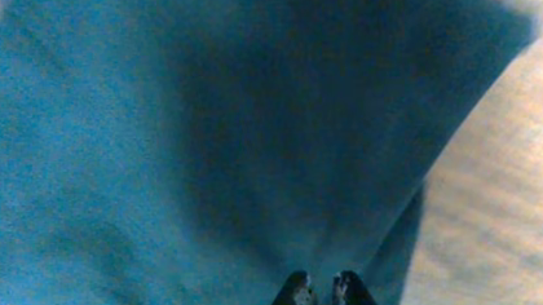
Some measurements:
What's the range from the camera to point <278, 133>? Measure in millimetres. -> 169 millimeters
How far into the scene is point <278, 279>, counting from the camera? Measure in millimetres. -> 174 millimeters
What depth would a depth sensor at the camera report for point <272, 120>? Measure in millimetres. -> 168 millimeters
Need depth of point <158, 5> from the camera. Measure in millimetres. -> 164 millimeters
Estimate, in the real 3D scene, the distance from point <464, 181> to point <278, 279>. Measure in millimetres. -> 88 millimeters
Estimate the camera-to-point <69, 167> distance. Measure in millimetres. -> 171 millimeters
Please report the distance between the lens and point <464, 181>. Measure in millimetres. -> 170 millimeters
